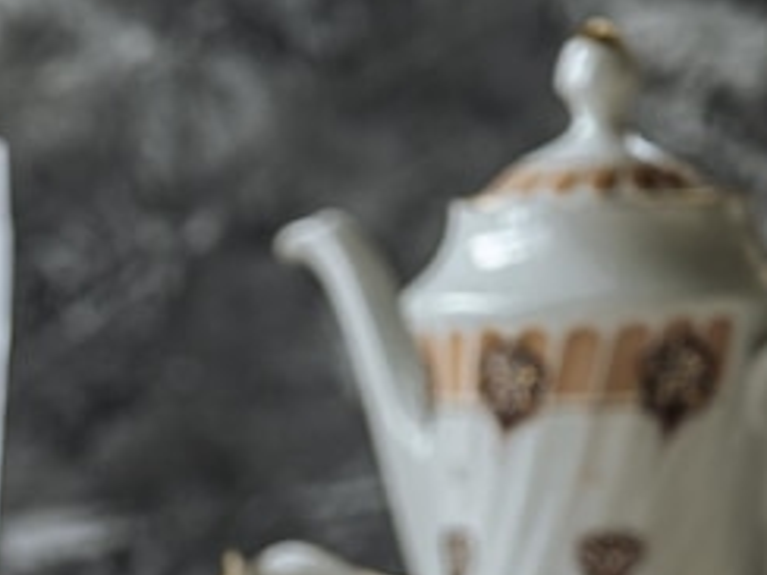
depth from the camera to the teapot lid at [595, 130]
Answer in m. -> About 1.37 m.
